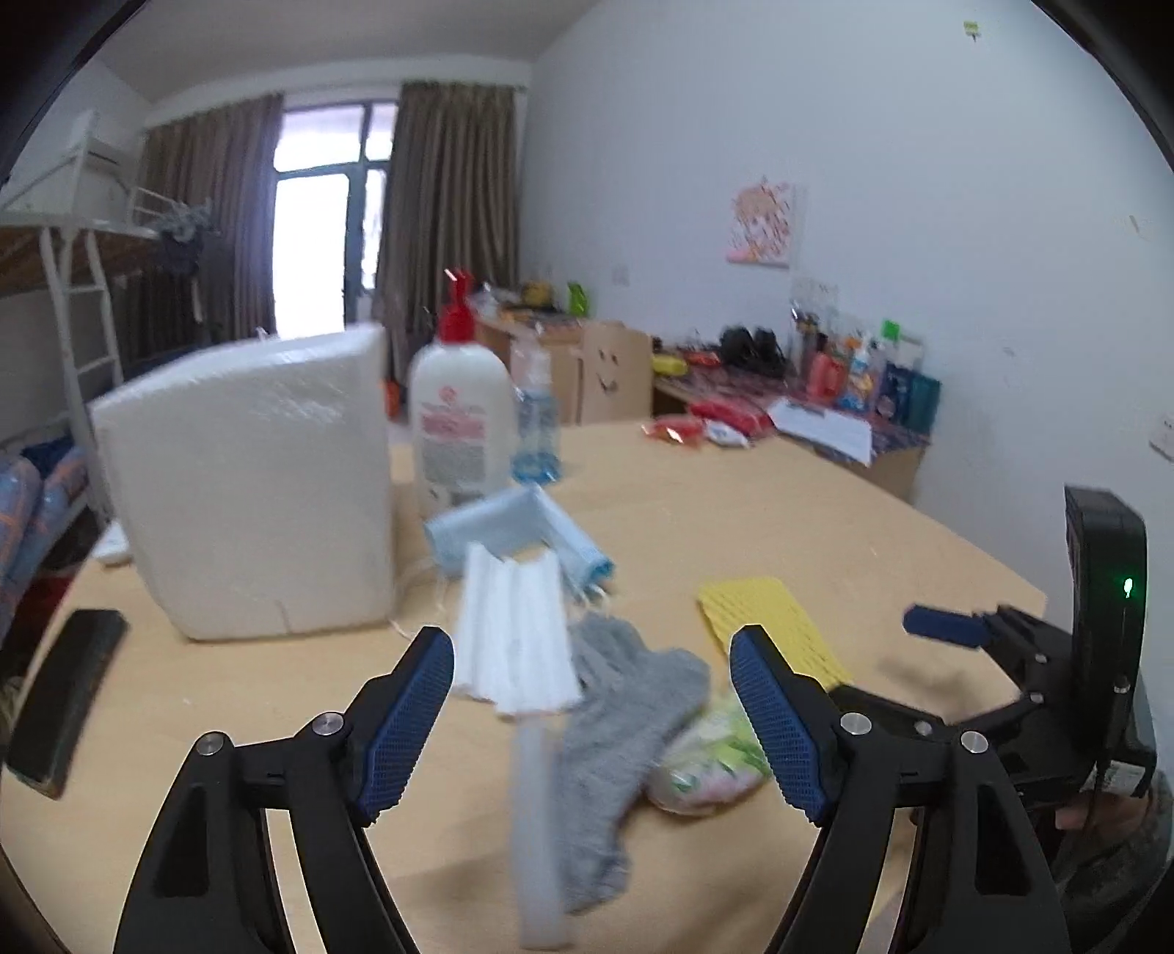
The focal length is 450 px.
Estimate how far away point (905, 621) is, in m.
0.215
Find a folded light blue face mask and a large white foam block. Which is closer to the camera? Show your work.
Folded light blue face mask: pixel (514, 529), depth ≈ 30.5 cm
Large white foam block: pixel (250, 478), depth ≈ 16.6 cm
Depths: 16.6 < 30.5
Closer: large white foam block
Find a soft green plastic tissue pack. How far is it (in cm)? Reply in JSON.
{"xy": [705, 756], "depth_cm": 15.6}
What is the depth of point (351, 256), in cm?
277.3
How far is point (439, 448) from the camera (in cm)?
30.8
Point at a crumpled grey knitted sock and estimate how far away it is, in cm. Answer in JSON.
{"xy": [632, 705], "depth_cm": 19.8}
